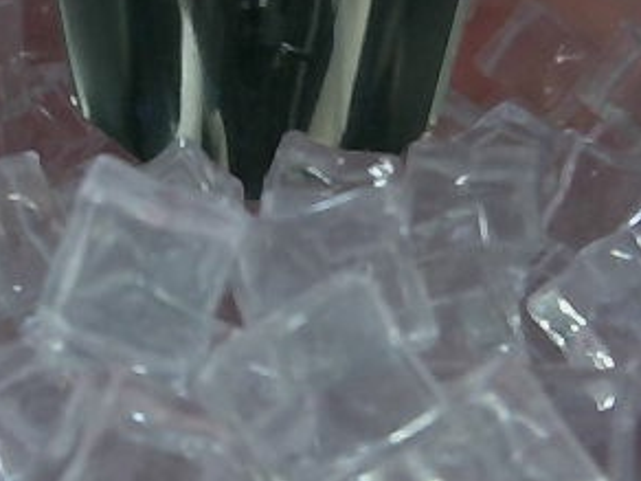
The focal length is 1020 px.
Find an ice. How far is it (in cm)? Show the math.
Position in the image: (319, 387)
Edges: (269, 317), (370, 461)
Apparent span = √((370 - 269)² + (461 - 317)²) = 176 px
Physical span ≈ 2.3 cm
Depth = focal length × physical span / apparent span = 1020 × 2.3 / 176 = 13.3 cm
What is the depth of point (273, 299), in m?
0.14
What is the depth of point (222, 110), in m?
0.21
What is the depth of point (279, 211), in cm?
14.9
